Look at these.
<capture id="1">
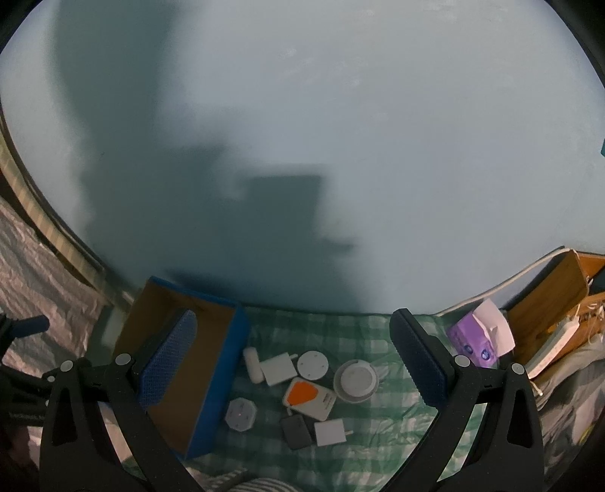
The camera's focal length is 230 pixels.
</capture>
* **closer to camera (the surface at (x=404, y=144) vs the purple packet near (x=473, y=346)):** surface at (x=404, y=144)
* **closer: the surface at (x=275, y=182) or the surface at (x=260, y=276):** surface at (x=275, y=182)
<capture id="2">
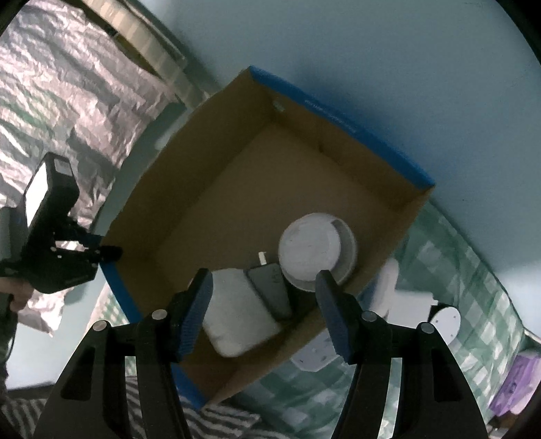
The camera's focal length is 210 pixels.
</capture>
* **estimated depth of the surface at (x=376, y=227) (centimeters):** 23.4
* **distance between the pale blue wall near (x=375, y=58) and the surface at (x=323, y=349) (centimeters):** 30.3
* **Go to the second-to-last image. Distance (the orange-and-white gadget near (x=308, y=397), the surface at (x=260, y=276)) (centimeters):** 21.1
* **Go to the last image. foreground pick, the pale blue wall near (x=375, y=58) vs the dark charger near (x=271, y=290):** pale blue wall
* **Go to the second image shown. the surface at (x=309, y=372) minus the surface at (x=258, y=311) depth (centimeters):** 3.1
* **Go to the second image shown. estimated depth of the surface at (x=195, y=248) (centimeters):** 28.5
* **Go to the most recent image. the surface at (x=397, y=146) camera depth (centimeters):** 20.5
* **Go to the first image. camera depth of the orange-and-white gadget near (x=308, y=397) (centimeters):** 31.3
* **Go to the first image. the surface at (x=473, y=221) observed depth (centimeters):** 21.6
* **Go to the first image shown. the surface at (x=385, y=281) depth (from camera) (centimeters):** 33.1
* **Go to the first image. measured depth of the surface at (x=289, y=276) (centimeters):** 35.1
